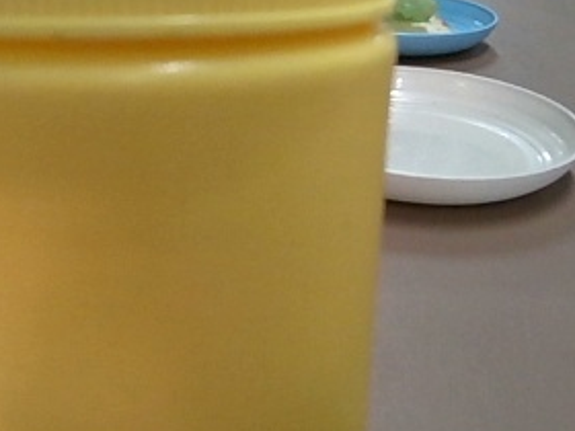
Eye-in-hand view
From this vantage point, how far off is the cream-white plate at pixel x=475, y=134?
Approximately 52.0 cm
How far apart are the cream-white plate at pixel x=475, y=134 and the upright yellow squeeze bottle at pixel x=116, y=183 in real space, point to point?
Approximately 47.5 cm
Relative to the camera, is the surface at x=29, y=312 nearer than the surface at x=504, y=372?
Yes
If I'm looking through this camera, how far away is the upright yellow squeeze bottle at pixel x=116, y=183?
Approximately 6.8 cm
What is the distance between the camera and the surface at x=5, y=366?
Approximately 7.5 cm
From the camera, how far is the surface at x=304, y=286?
Approximately 8.0 cm
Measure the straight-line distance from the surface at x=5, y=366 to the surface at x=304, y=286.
Approximately 3.0 cm
